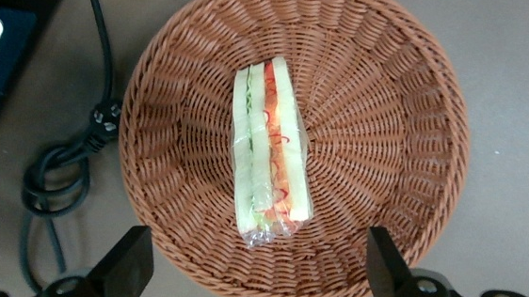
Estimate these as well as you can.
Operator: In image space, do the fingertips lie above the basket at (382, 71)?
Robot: No.
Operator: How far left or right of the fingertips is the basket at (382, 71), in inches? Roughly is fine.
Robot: 4 in right, approximately.
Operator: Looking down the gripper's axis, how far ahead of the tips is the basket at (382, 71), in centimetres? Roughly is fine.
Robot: I'd say 19 cm.
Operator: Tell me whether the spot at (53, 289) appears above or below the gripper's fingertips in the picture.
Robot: The spot at (53, 289) appears below the gripper's fingertips in the picture.
